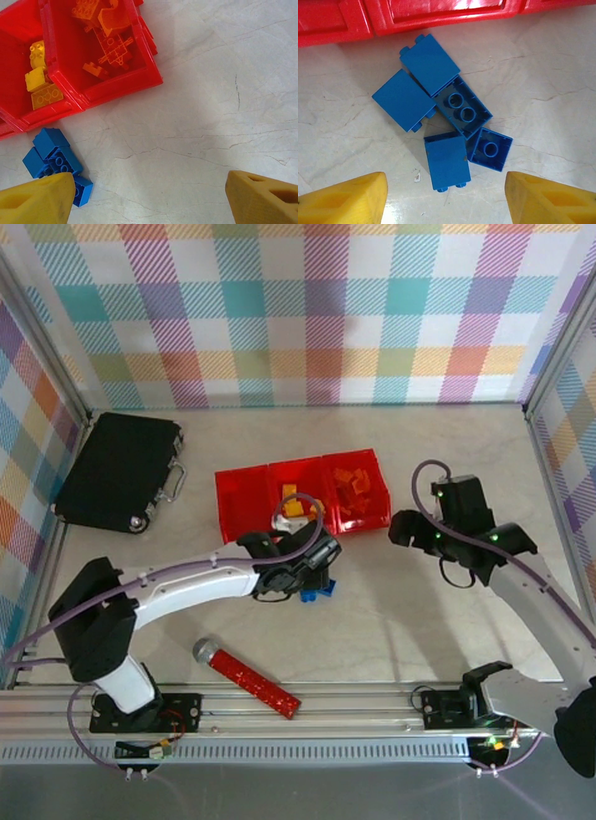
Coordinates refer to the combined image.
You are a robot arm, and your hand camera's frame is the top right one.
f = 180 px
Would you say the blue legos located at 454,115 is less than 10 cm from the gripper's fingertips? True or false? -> True.
